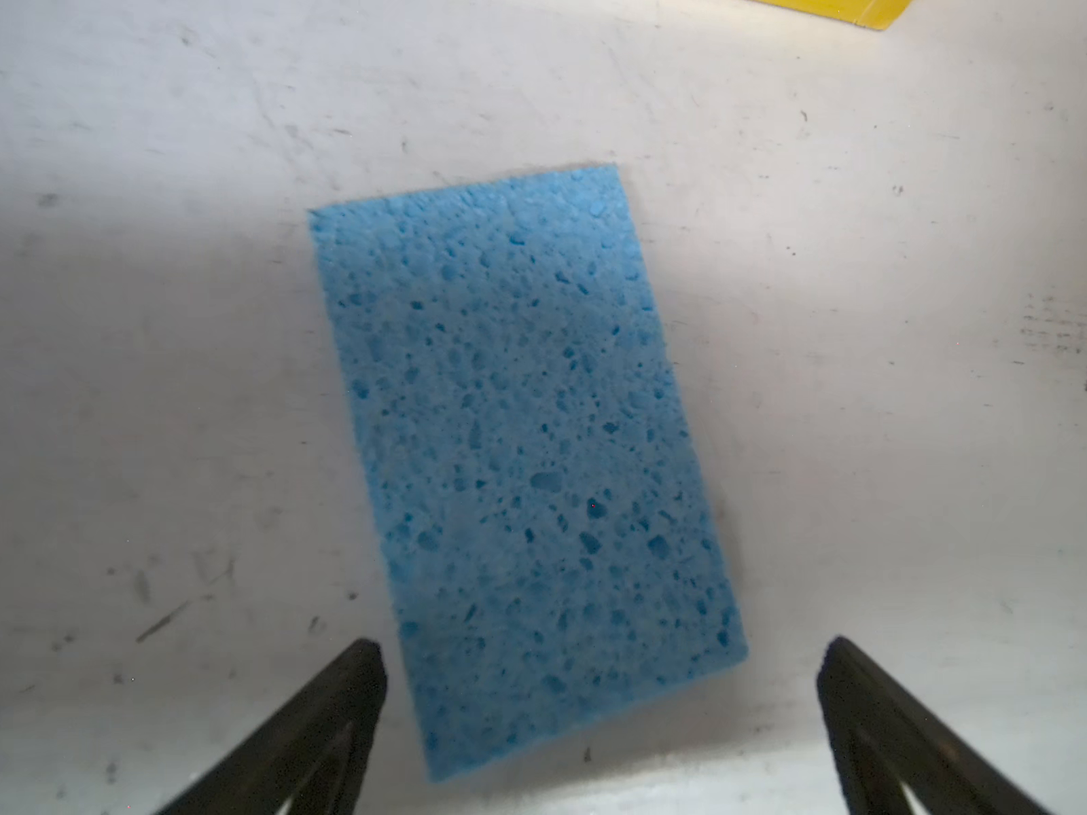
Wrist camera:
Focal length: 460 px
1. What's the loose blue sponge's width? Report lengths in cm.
7.5 cm
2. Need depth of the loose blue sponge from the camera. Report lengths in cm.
10.6 cm
